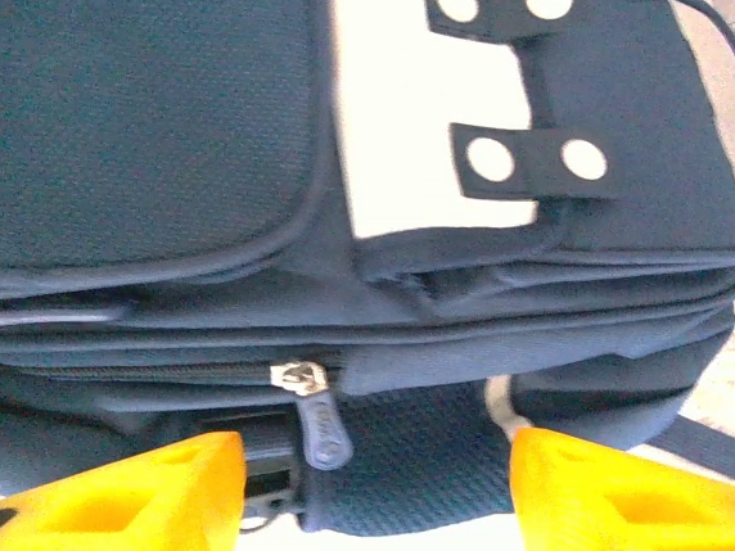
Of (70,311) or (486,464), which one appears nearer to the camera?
(70,311)

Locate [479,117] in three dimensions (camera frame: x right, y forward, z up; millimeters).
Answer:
(35, 157, 49)

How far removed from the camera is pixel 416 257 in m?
0.14

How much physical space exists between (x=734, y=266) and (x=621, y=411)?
2.67 inches

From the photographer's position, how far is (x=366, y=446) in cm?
17.1

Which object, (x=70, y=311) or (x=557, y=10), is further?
(x=557, y=10)

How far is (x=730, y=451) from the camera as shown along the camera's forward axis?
320 mm

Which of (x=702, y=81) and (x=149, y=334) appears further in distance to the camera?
(x=702, y=81)

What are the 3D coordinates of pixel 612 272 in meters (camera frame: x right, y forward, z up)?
(0.078, 0.159, 0.001)

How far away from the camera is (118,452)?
0.518ft

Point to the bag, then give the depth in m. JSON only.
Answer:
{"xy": [144, 126], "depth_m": 0.128}

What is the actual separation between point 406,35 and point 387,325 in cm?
9.1

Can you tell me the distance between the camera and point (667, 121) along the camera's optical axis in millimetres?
180

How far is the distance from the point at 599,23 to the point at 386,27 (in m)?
0.09

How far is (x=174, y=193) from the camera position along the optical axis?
0.13 meters

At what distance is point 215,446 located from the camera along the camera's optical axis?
0.269 feet

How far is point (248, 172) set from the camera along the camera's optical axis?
0.435 feet

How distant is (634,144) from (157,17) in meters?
0.15
